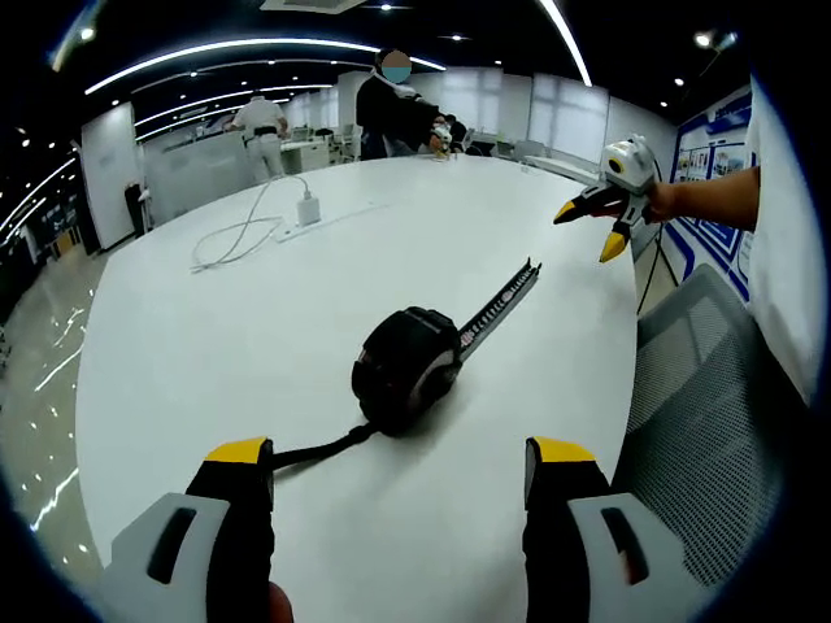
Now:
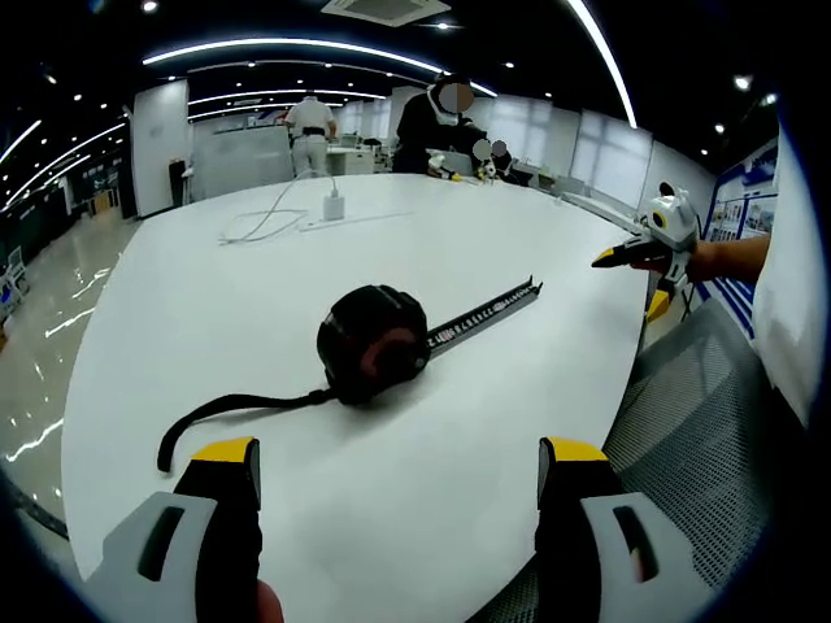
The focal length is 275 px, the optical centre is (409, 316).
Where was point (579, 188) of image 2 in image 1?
[539, 150]
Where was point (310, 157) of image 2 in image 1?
[266, 158]
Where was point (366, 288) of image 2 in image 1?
[397, 316]
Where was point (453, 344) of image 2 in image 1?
[476, 346]
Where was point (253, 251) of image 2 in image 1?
[233, 273]
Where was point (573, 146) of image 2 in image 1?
[528, 109]
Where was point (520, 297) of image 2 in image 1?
[523, 282]
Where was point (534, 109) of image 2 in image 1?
[484, 78]
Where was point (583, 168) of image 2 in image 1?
[540, 130]
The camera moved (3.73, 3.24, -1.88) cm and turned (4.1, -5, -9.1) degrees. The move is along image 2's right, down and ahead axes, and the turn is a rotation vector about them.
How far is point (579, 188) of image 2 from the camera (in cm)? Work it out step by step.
Same point in image 1: (539, 150)
Lens distortion: too large to triangulate
Depth by eye ≈ 367.4 cm
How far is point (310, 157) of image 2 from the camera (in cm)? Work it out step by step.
Same point in image 1: (266, 158)
Lens distortion: too large to triangulate
Depth by eye ≈ 242.0 cm
